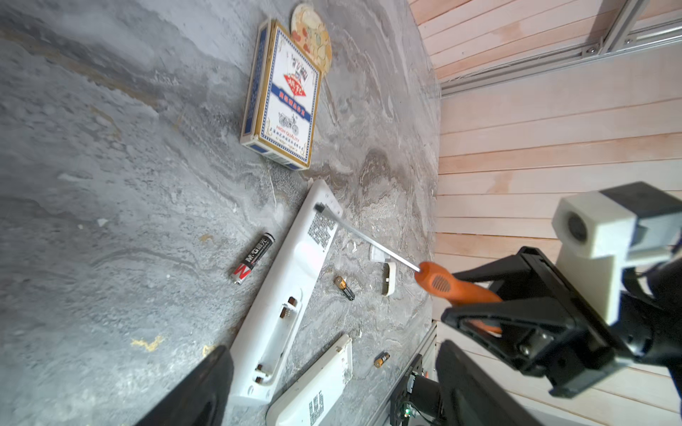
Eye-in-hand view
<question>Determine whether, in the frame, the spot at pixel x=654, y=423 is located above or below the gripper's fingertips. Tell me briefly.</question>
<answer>The spot at pixel x=654, y=423 appears below the gripper's fingertips in the frame.</answer>
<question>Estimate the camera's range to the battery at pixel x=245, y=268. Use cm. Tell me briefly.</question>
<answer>Close to 17.6 cm.</answer>
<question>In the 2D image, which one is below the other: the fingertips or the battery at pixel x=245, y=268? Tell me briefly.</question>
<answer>The fingertips appear below the battery at pixel x=245, y=268 in the 2D image.</answer>
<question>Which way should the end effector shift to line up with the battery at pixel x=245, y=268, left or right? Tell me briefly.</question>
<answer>Looks like left.</answer>
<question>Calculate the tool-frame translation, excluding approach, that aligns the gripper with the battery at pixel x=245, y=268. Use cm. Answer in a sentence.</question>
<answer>It's 6.3 cm to the left and 2.1 cm down in the gripper's frame.</answer>
